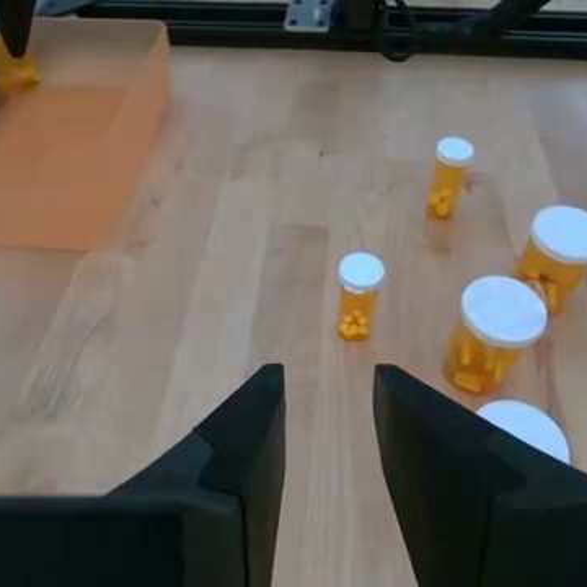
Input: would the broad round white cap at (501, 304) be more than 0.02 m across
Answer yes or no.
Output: yes
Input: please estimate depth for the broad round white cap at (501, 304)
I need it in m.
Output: 0.286 m
